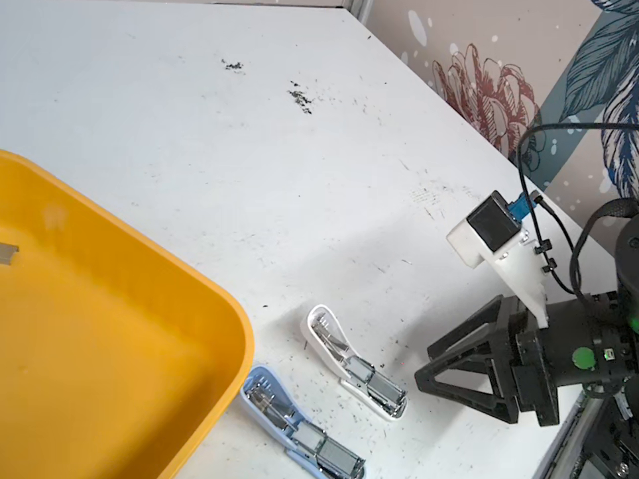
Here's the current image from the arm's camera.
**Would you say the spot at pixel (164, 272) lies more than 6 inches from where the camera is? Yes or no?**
Yes.

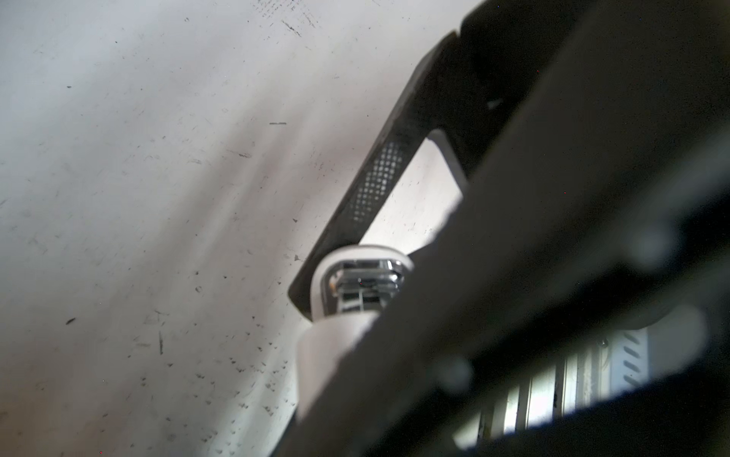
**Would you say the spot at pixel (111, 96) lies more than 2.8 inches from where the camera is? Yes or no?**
Yes.

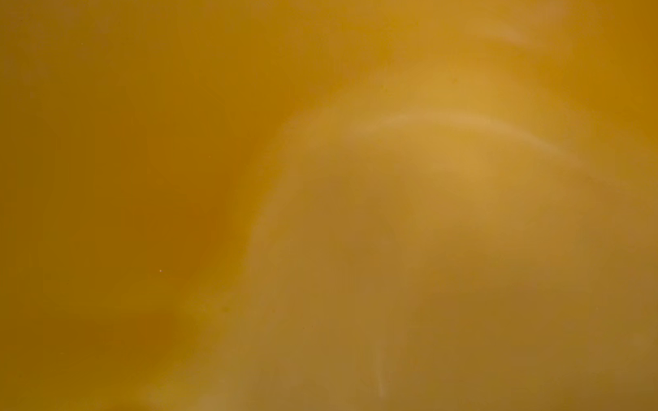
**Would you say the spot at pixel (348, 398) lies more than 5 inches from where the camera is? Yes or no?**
No.

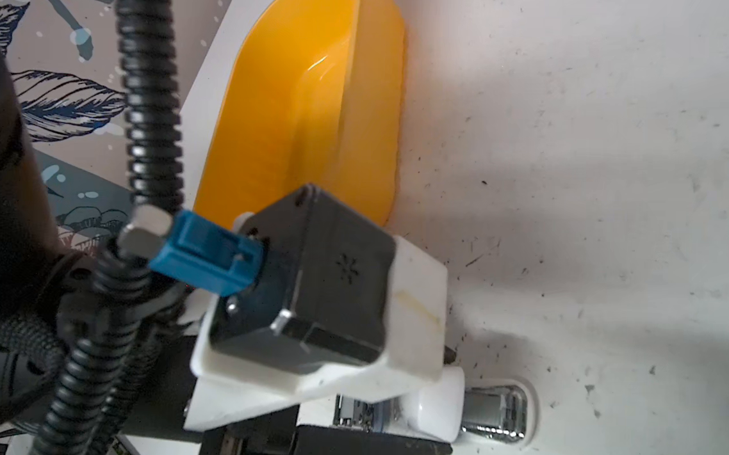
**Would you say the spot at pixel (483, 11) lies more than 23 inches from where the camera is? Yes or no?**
No.

